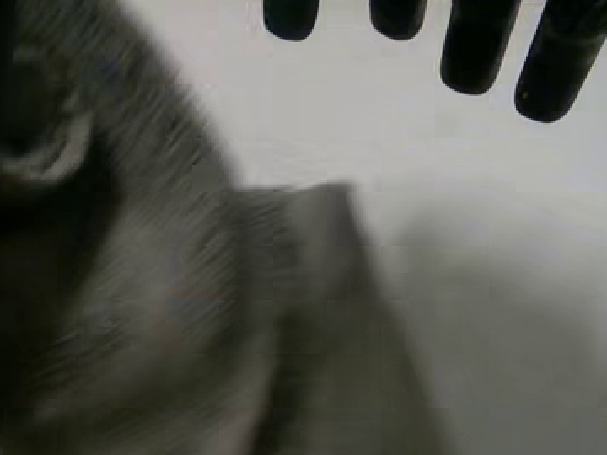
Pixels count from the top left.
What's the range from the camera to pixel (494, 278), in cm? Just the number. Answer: 21.8
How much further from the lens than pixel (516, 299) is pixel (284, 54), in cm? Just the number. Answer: 23.8
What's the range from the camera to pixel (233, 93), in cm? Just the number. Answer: 39.2
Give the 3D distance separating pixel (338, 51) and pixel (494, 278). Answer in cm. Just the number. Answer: 26.9
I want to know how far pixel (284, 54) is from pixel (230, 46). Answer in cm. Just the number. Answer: 4.4
